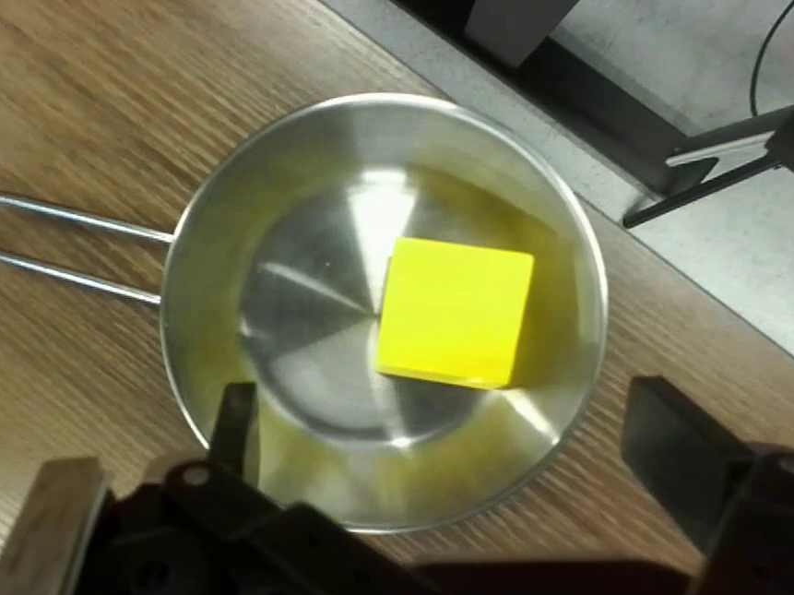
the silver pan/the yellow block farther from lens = silver pan
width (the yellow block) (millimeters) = 42
